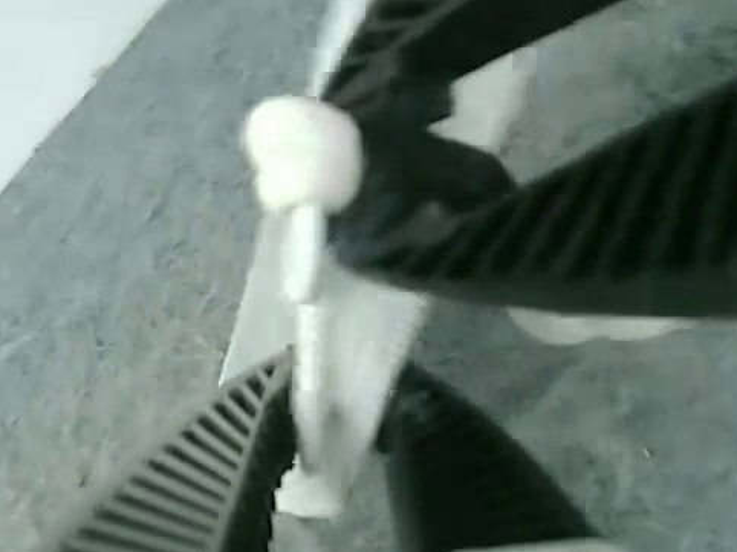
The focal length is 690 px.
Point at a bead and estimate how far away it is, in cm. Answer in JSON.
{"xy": [301, 152], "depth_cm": 8.3}
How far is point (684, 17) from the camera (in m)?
0.268
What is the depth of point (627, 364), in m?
0.225
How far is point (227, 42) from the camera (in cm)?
38.9
